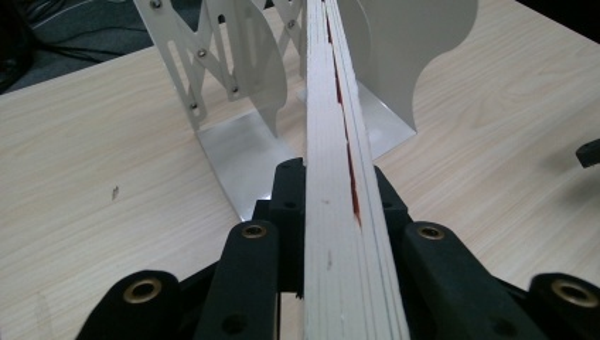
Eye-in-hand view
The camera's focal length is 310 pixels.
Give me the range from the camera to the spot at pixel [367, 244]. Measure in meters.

0.070

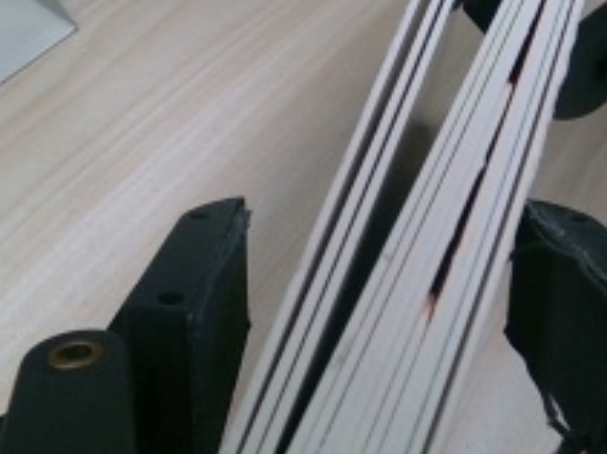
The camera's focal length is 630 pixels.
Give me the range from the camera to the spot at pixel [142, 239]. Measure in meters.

0.207

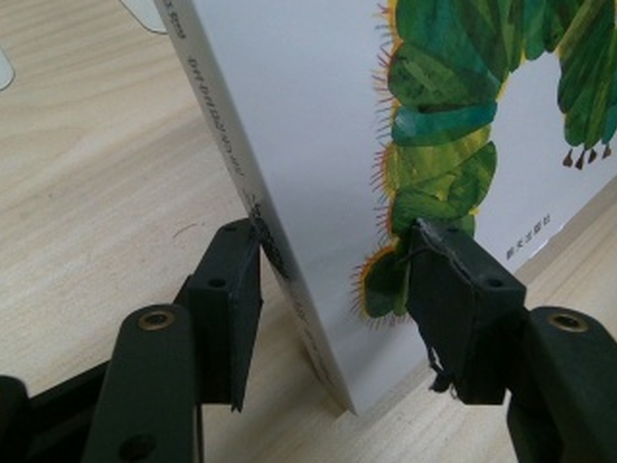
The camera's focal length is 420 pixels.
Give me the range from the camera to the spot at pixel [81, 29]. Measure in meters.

0.185

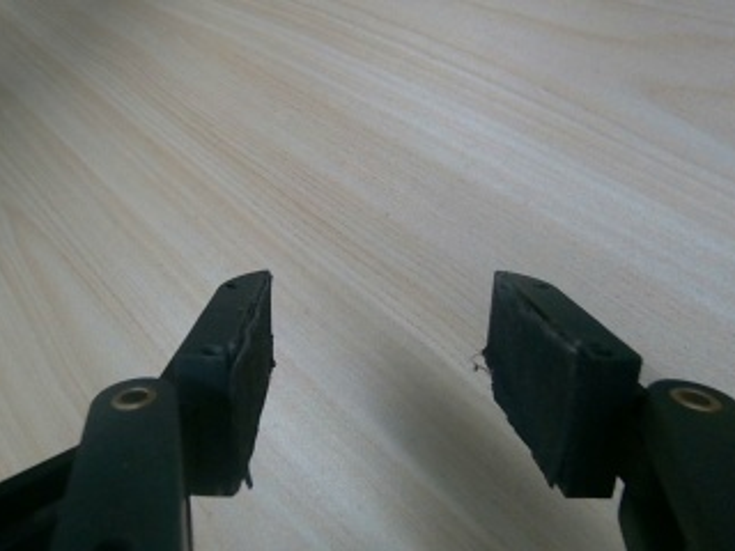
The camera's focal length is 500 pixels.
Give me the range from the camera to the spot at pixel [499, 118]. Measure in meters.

0.168

